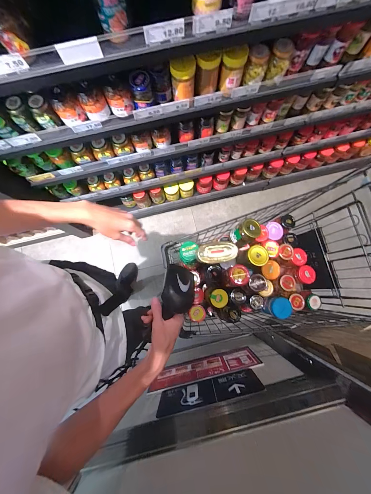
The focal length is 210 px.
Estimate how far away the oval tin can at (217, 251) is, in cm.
70.6
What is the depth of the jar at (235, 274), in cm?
69.4
